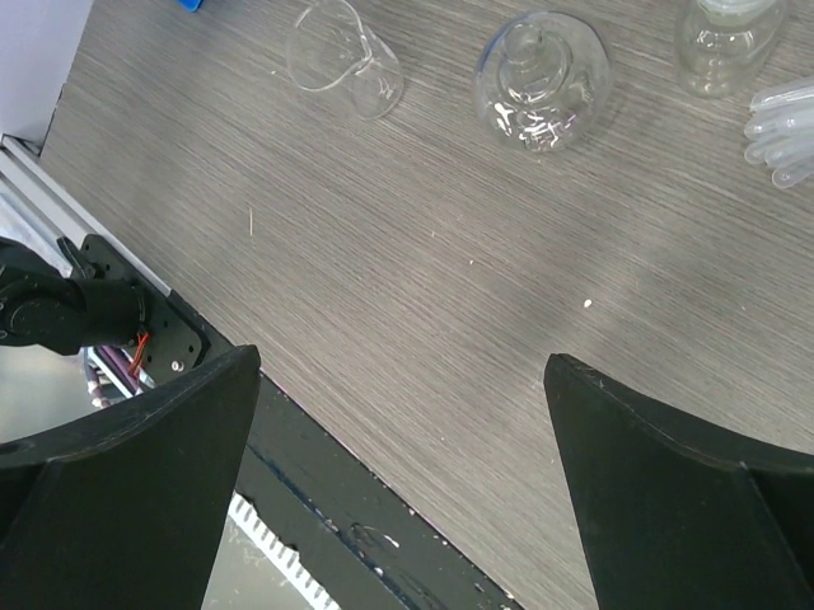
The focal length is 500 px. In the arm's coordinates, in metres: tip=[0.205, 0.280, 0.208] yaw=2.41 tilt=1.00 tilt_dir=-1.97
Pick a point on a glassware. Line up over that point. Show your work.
Glassware: pixel (335, 56)
Going straight down, the gripper lands at: (536, 345)
Gap right in the image ≈ -0.125 m
Gap up in the image ≈ 0.194 m
Image right, in the arm's axes = (cos(yaw), sin(yaw)) = (cos(2.41), sin(2.41)) = (-0.744, 0.668)
Image up, in the arm's axes = (-sin(yaw), cos(yaw)) = (-0.668, -0.744)
Move = gap right * image right + gap up * image up = -0.125 * (-0.744, 0.668) + 0.194 * (-0.668, -0.744) = (-0.037, -0.228) m
New position = tip + move = (0.205, 0.280) + (-0.037, -0.228) = (0.168, 0.052) m
Distance to move = sqrt((-0.037)^2 + (-0.228)^2) = 0.231 m
Lined up to begin with (within 0.02 m)? 0.231 >= 0.02, so no
